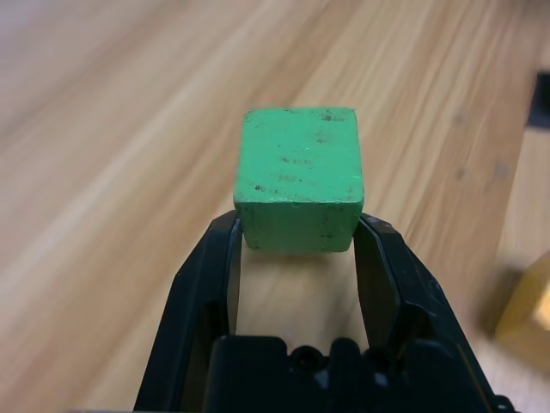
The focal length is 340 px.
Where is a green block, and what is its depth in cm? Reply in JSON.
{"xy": [298, 185], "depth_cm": 10.3}
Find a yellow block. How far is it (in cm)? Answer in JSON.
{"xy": [524, 324], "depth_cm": 11.0}
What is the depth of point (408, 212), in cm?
17.2
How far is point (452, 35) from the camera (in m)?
0.249
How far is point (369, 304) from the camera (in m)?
0.101
